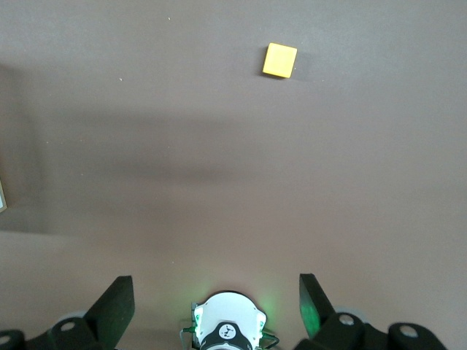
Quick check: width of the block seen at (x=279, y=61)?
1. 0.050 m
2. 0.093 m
1
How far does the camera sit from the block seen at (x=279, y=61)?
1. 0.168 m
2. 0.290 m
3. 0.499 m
3
